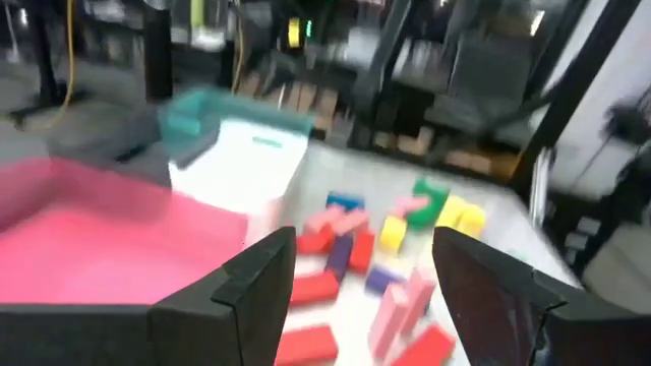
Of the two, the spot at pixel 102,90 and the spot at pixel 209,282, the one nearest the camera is the spot at pixel 209,282.
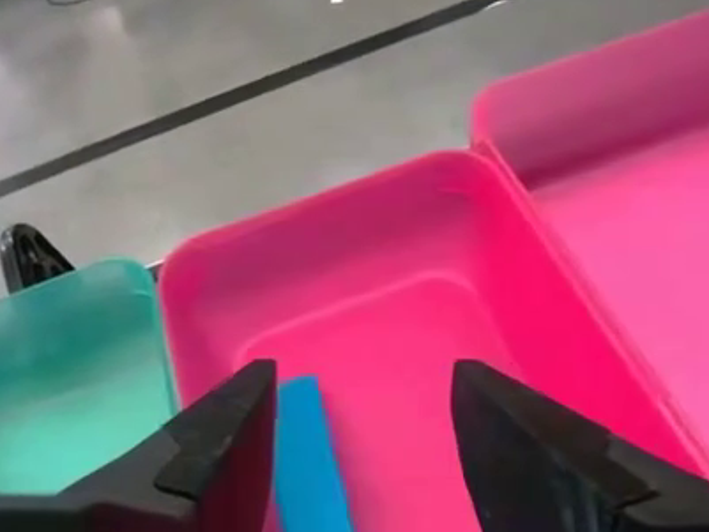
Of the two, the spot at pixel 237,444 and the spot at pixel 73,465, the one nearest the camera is the spot at pixel 237,444.
